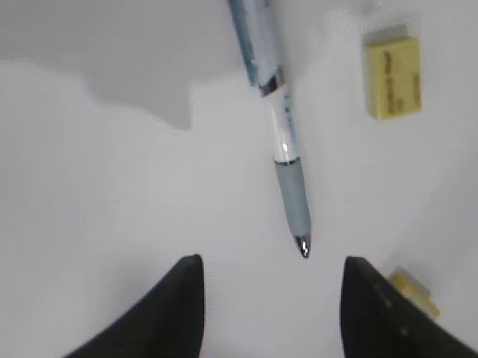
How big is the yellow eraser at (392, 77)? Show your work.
True span ≈ 3.2 cm
Endpoints: (391, 40), (394, 115)
Span in pixels = √((394 - 391)² + (115 - 40)²) = 75 px
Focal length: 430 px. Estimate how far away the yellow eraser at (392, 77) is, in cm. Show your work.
Distance = focal length × true span / span in pixels = 430 × 3.2 / 75 = 18.3 cm
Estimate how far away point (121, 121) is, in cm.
17.6
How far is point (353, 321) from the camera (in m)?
0.107
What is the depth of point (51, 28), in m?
0.158
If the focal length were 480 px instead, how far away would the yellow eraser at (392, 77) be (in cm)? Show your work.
Distance = focal length × true span / span in pixels = 480 × 3.2 / 75 = 20.5 cm
